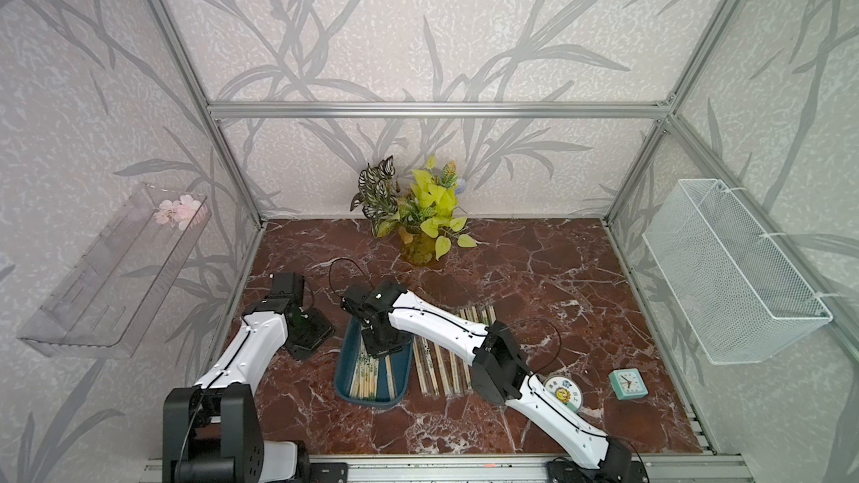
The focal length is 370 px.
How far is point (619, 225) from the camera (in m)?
1.246
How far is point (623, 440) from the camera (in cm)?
80.8
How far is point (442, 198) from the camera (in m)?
0.911
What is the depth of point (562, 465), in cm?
76.5
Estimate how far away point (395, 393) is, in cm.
85.9
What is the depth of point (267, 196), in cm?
119.8
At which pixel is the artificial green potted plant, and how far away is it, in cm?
(422, 215), 92.9 cm
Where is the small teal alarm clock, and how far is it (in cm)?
(627, 383), 86.1 cm
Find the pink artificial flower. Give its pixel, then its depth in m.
(187, 213), 0.770 m
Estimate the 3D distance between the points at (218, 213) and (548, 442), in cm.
100.2
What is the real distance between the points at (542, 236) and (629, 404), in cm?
52.5
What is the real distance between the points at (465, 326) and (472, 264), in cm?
48.5
